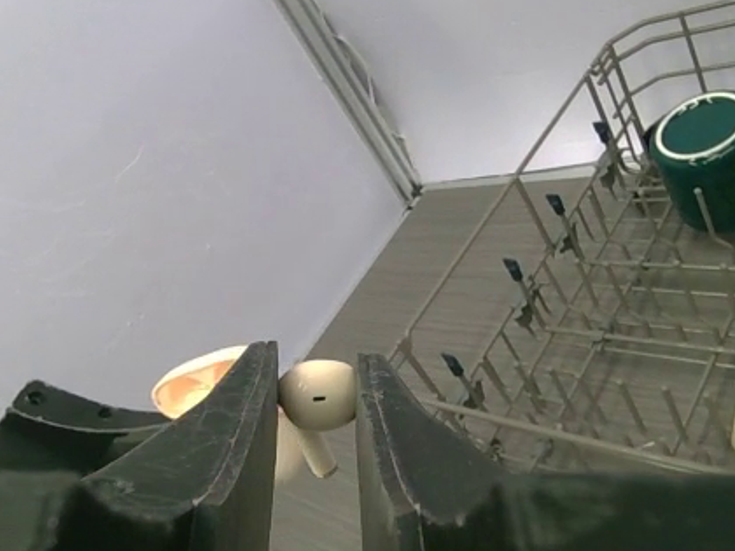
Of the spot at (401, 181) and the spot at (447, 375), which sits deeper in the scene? spot at (401, 181)
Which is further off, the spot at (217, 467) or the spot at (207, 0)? spot at (207, 0)
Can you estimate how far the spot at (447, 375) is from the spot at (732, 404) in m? 0.255
